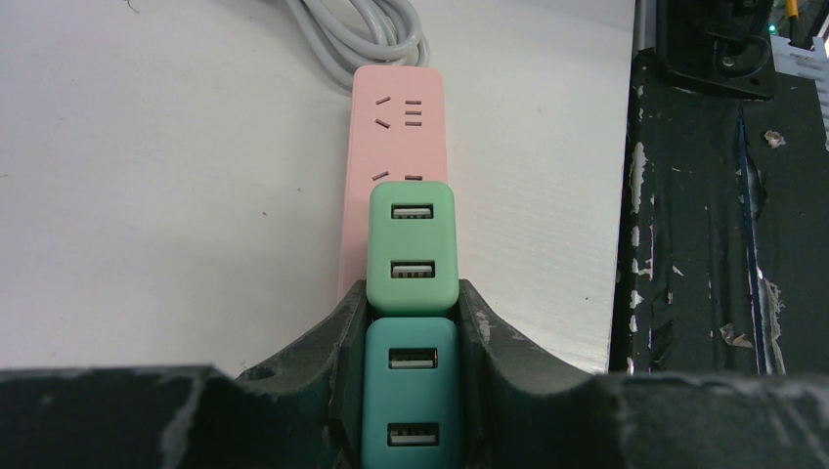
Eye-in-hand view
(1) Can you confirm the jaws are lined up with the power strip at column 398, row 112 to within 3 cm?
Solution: yes
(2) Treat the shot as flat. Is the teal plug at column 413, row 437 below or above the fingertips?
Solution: below
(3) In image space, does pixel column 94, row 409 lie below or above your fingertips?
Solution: below
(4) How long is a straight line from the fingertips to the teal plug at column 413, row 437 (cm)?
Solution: around 5.7 cm
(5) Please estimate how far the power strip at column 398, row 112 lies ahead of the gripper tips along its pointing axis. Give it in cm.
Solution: around 9.0 cm
